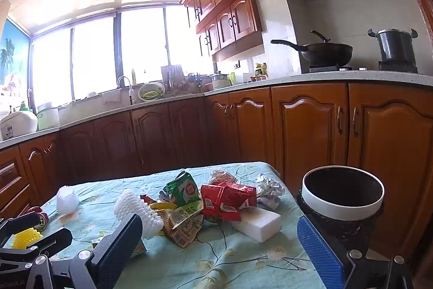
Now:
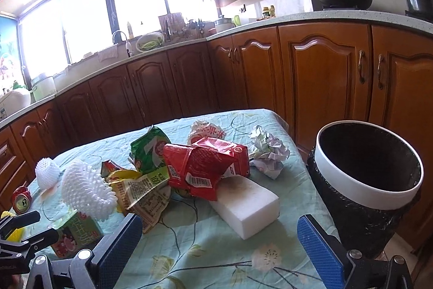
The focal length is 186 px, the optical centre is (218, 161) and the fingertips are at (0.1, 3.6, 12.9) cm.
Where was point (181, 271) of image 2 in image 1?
[222, 265]
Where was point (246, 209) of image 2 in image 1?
[262, 222]
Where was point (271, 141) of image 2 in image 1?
[272, 183]
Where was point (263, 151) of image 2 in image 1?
[266, 190]
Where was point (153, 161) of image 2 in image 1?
[183, 198]
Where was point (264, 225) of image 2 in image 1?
[273, 233]
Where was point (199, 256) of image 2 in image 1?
[232, 255]
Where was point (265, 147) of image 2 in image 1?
[267, 188]
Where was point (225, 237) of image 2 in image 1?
[247, 243]
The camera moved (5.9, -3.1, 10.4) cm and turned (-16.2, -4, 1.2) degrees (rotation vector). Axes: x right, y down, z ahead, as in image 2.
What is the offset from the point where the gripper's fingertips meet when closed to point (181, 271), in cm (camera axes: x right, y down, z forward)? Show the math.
Match in image 1: (222, 265)
Lens distortion: significant, but it mostly cancels in the depth
Without the rotation = (222, 265) rotated by (16.2, 4, -1.2) degrees = (235, 204)
Parallax in y = 204 - 271 = -67 px
Pixels from centre = 204 - 161 = 43 px
Depth = (focal length * move down - pixels from centre * move ahead) / parallax = (186 * (-3.1) - 43 * 10.4) / (-67) = (-576.6 - 447.2) / (-67) = -1023.8 / (-67) = 15.3 cm
Right of the camera ~ -3.6 cm
Down from the camera ~ 10.6 cm
From the fingertips = (right, down, depth) - fingertips = (-3.6, 10.6, 15.3) - (0.1, 3.6, 12.9) = (-3.7, 7.0, 2.4) cm
Between the fingers? no
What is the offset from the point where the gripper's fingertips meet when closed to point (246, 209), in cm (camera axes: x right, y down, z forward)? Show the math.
Match in image 1: (262, 222)
Lens distortion: too large to triangulate
Estimated depth ~ 16.8 cm
Right of the camera ~ 2.6 cm
Down from the camera ~ 4.5 cm
From the fingertips = (right, down, depth) - fingertips = (2.6, 4.5, 16.8) - (0.1, 3.6, 12.9) = (2.5, 0.9, 3.9) cm
Between the fingers? no
